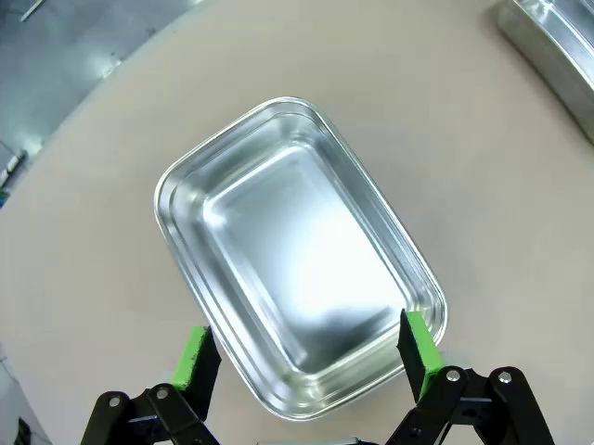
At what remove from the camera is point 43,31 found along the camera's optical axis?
5.025ft

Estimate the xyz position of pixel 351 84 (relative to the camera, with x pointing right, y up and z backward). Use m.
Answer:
(0.045, 0.119, -0.261)

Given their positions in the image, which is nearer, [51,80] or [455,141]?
[455,141]

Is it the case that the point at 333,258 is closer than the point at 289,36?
Yes

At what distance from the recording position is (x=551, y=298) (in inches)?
8.55

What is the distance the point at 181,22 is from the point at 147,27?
1501 mm

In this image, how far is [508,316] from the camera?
0.22 m

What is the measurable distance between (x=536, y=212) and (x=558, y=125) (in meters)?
0.09

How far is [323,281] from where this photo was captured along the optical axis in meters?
0.24

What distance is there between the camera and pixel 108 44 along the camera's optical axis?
1410 mm

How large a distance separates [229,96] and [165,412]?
25.5 centimetres

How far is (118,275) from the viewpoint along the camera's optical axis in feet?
0.88

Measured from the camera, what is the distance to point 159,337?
0.838 feet

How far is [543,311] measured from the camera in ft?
0.71

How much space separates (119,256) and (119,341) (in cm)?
7.7

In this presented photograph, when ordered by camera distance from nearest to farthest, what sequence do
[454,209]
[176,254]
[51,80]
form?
[176,254] < [454,209] < [51,80]

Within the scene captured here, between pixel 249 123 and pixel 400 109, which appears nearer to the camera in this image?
pixel 249 123

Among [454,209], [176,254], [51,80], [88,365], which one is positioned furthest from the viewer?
[51,80]

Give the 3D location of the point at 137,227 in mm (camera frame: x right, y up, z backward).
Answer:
(-137, 0, -270)

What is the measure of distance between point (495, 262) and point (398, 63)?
0.601 feet

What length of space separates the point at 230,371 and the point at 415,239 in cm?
17.4

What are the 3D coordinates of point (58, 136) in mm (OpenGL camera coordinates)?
(-266, 101, -300)

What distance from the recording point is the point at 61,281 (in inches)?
10.89
